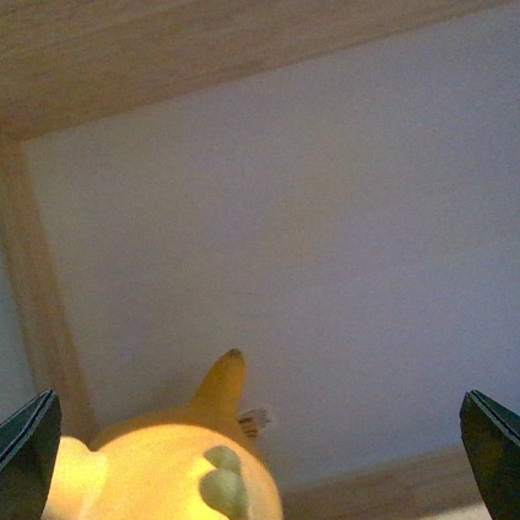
[INFO] left or right the shelf board near column 133, row 50: left
[INFO] the shelf board near column 133, row 50 depth from viewpoint (cm): 32
